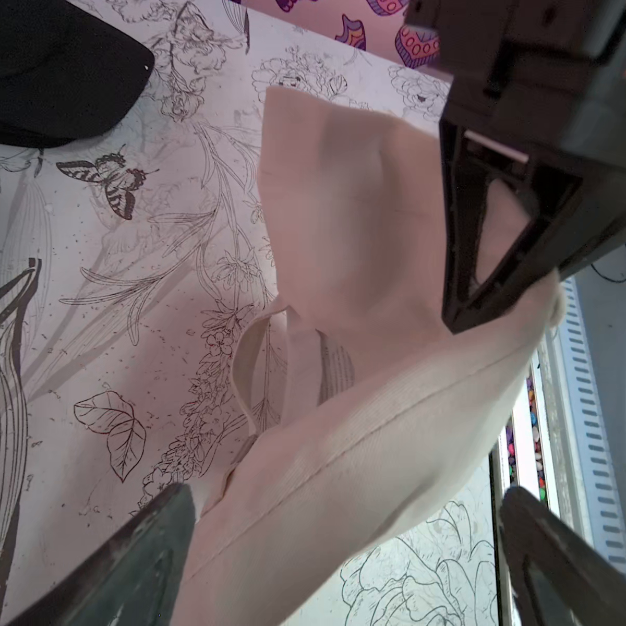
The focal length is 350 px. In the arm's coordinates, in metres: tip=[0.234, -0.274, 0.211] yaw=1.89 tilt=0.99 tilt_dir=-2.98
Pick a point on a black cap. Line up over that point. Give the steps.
Black cap: at (23, 72)
Spot straight below the gripper: (289, 509)
Offset right in the picture ≈ -0.269 m
Offset up in the picture ≈ 0.328 m
Picture right, in the arm's axes = (cos(yaw), sin(yaw)) = (cos(1.89), sin(1.89)) = (-0.314, 0.949)
Picture up, in the arm's axes = (-sin(yaw), cos(yaw)) = (-0.949, -0.314)
Move = offset right × picture right + offset up × picture up = -0.269 × (-0.314, 0.949) + 0.328 × (-0.949, -0.314) = (-0.227, -0.358) m
New position = tip + move = (0.234, -0.274) + (-0.227, -0.358) = (0.007, -0.632) m
Distance to move = √((-0.227)² + (-0.358)²) = 0.424 m
Lined up to begin with (within 0.02 m)? 0.424 ≥ 0.02, so no
